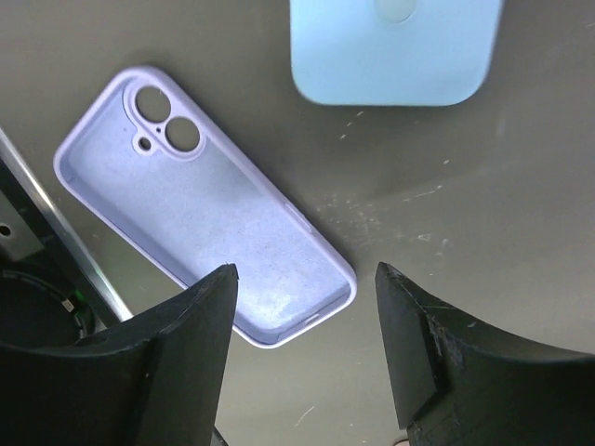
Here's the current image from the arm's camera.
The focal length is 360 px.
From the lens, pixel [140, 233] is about 0.188 metres away.
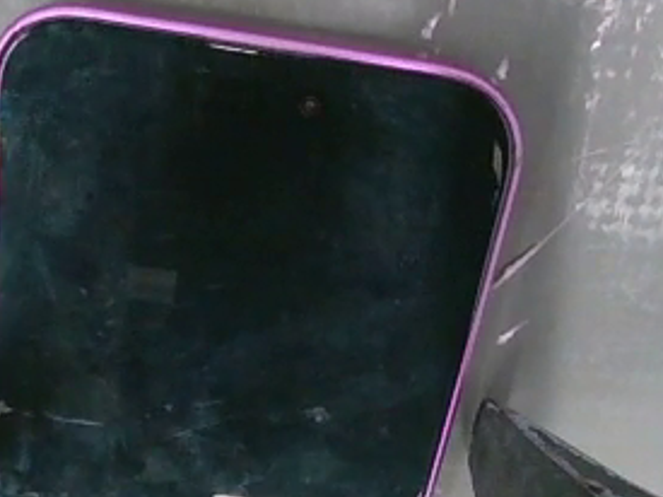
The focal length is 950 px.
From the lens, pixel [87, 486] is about 0.147 metres away.
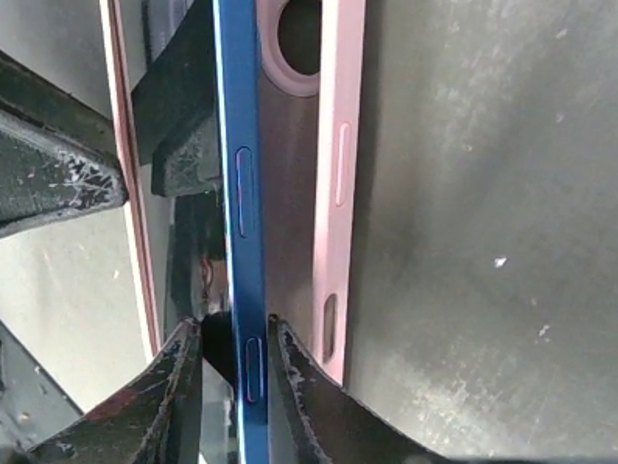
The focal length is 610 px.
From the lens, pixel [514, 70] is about 0.111 metres away.
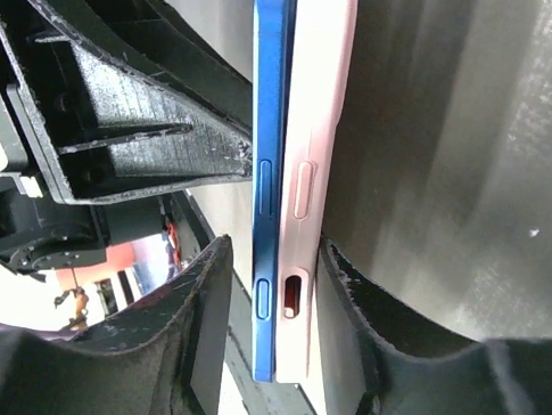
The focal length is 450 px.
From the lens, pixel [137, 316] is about 0.085 metres away.
